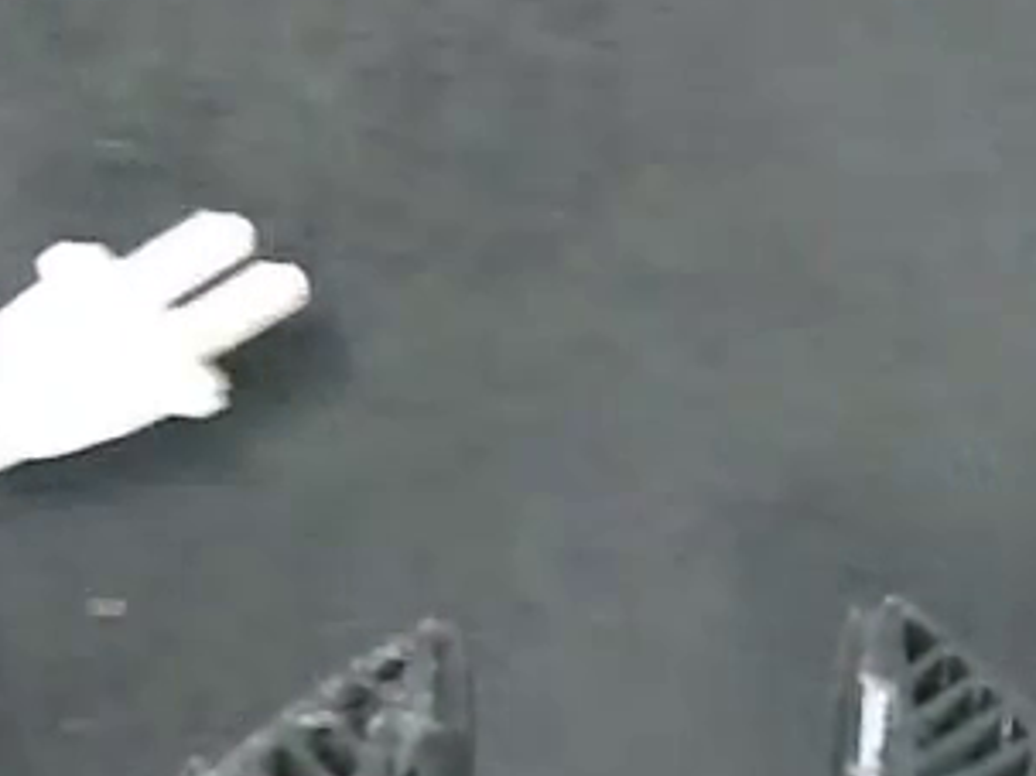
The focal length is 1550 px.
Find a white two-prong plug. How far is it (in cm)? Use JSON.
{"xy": [107, 353], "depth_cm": 16.6}
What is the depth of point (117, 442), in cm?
18.2
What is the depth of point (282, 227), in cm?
18.5
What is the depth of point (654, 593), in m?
0.18
